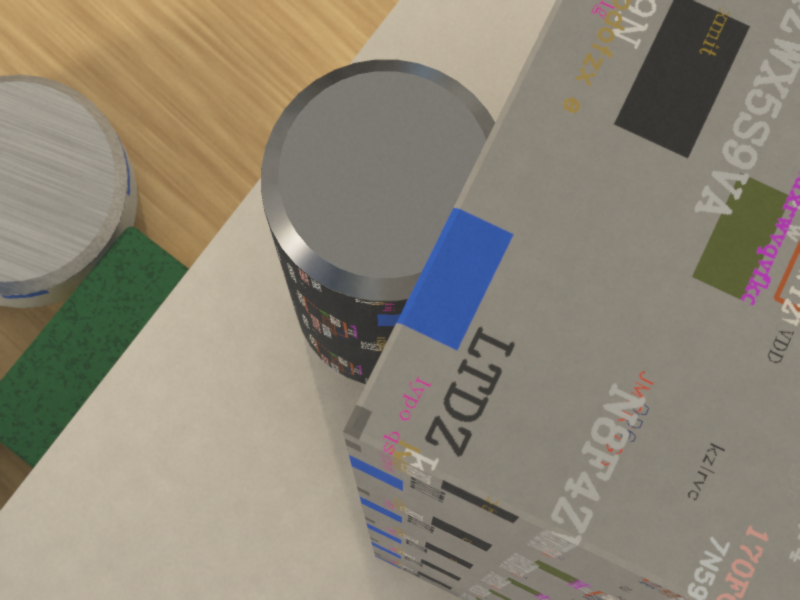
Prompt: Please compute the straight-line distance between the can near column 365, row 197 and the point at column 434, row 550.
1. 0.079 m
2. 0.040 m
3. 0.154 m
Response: 1

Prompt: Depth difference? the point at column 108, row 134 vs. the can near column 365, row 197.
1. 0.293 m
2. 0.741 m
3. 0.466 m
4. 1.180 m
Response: 1

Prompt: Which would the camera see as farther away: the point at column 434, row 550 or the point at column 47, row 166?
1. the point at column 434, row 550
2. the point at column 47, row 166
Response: 2

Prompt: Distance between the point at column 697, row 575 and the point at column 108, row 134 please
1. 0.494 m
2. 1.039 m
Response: 1

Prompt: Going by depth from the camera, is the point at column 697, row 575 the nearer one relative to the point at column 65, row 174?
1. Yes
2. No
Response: 1

